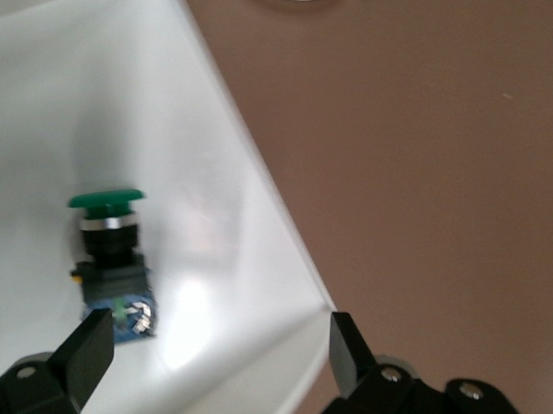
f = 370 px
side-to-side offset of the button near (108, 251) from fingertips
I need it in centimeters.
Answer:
left by 6.9
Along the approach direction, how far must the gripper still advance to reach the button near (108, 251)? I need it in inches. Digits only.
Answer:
2.0
